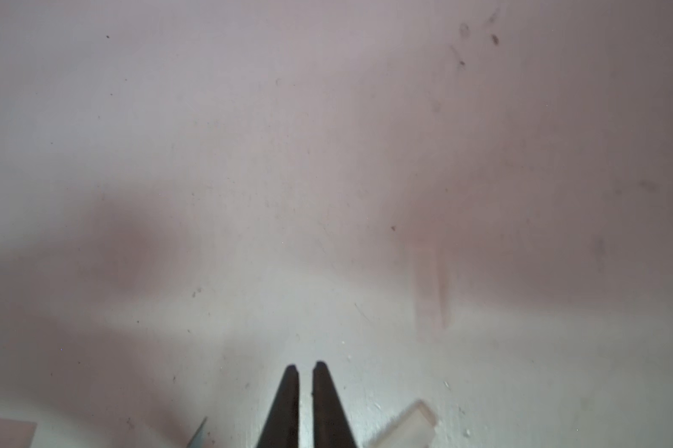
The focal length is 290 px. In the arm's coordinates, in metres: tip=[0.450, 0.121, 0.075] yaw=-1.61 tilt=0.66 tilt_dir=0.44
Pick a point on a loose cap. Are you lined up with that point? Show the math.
Loose cap: at (405, 432)
Spot straight below the gripper: (310, 379)
Gap right in the picture ≈ 0.028 m
Gap up in the picture ≈ -0.044 m
Picture right, in the arm's axes = (cos(yaw), sin(yaw)) = (cos(-1.61), sin(-1.61)) = (-0.039, -0.999)
Picture up, in the arm's axes = (-sin(yaw), cos(yaw)) = (0.999, -0.039)
Move = gap right * picture right + gap up * picture up = 0.028 * (-0.039, -0.999) + (-0.044) * (0.999, -0.039) = (-0.045, -0.026) m
Target = tip + move = (0.450, 0.121) + (-0.045, -0.026) = (0.405, 0.095) m
Length of the move = sqrt((-0.045)^2 + (-0.026)^2) = 0.052 m
Lined up (within 0.02 m)? 0.052 >= 0.02, so no
